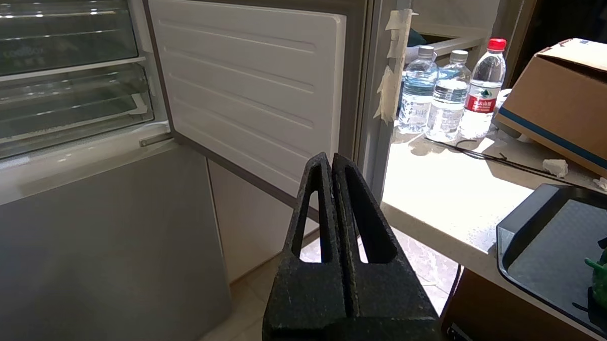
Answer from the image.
lens-to-dark tray at (543, 244) distance: 41 centimetres
the surface at (521, 17) depth: 185 centimetres
the surface at (459, 36) depth (from camera): 169 centimetres
